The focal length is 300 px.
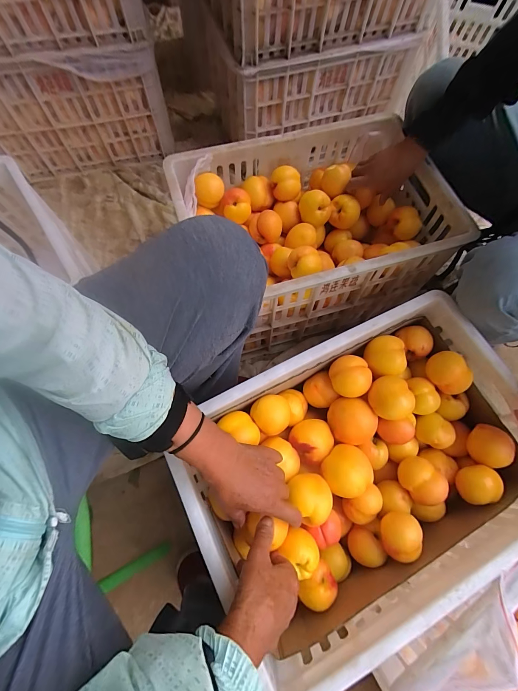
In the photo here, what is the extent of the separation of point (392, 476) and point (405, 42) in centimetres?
105.2

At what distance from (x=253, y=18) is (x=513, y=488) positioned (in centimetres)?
92.9

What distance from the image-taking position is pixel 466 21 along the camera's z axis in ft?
3.319

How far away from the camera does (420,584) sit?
39.2cm

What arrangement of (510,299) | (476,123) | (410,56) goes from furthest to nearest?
(410,56) → (476,123) → (510,299)

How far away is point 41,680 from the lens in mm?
257

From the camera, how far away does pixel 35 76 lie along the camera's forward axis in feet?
2.244

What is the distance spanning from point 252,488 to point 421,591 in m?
0.252

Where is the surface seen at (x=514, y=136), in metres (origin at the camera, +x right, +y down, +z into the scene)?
(0.447, -0.365, 0.529)

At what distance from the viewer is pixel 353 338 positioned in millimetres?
471

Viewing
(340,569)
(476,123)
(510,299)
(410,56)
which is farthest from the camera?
(410,56)

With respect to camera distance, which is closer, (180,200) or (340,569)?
(340,569)

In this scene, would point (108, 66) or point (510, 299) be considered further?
point (108, 66)

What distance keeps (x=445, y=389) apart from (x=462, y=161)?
442mm

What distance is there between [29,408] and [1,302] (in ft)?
0.485

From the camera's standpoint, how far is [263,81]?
0.708m

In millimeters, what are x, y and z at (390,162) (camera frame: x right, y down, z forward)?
(251, -349, 578)

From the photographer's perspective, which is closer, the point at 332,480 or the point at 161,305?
the point at 161,305

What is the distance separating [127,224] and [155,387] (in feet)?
2.419

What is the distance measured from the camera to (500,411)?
1.624 feet

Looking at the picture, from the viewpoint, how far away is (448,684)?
1.057ft

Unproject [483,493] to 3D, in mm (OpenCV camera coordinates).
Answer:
(341, 224, 460)

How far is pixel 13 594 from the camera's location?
0.834 ft
